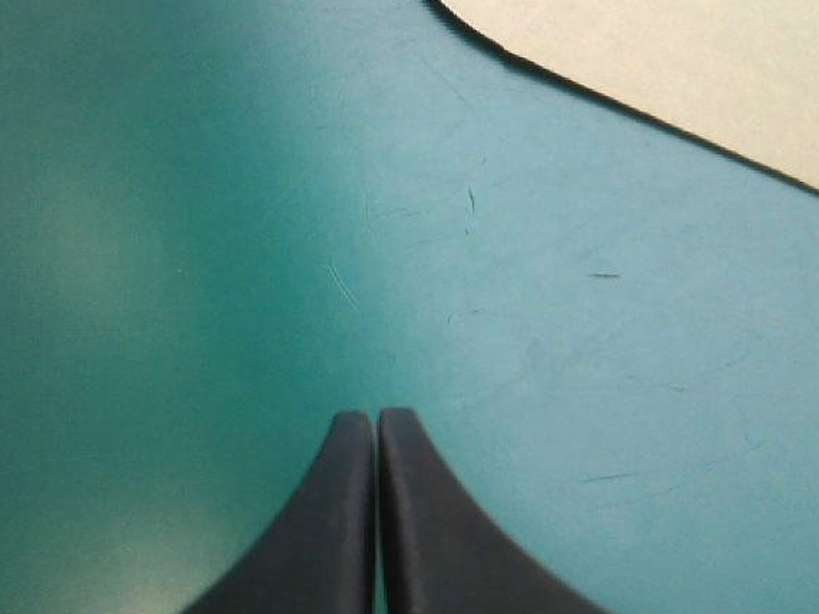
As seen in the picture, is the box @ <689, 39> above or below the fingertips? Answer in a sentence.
The box @ <689, 39> appears above the fingertips in the picture.
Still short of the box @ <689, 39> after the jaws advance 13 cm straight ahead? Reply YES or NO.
YES
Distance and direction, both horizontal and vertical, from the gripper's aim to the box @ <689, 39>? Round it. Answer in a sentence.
The sideways and vertical offset from the gripper's axis to the box @ <689, 39> is 12 cm to the right and 6 cm up.
